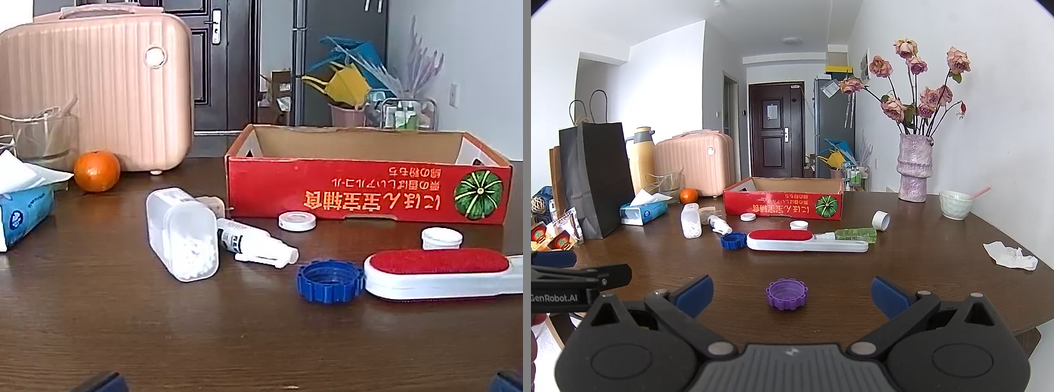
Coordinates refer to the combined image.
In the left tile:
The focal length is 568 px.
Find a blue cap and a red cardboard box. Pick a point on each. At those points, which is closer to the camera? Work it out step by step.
Blue cap: at (331, 279), depth ≈ 47.3 cm
Red cardboard box: at (368, 185), depth ≈ 62.4 cm
Depths: 47.3 < 62.4
Closer: blue cap
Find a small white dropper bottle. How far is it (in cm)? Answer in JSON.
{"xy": [257, 249], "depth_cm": 51.5}
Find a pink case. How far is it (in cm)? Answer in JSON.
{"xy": [95, 87], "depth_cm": 74.2}
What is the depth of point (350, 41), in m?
2.97
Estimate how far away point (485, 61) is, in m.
1.85
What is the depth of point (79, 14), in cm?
78.9
